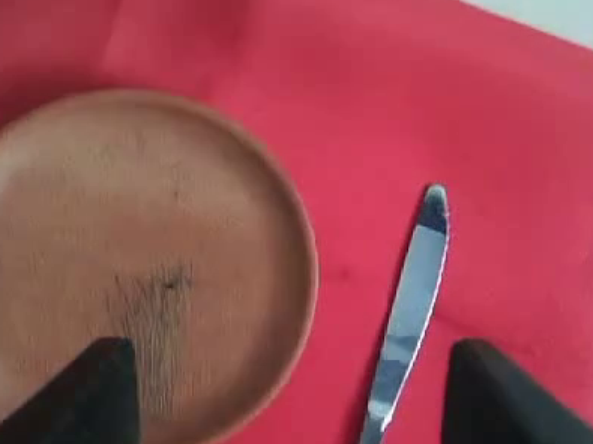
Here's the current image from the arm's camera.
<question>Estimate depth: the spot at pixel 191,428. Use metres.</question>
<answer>0.300 metres.</answer>
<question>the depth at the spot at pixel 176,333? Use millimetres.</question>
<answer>I'd say 302 millimetres.</answer>
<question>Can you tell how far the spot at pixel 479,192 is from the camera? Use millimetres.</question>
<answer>Maybe 320 millimetres.</answer>
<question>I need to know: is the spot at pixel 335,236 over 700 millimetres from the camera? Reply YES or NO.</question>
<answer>NO</answer>
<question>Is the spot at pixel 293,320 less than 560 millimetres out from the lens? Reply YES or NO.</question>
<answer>YES</answer>
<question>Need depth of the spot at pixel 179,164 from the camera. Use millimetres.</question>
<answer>297 millimetres, roughly.</answer>
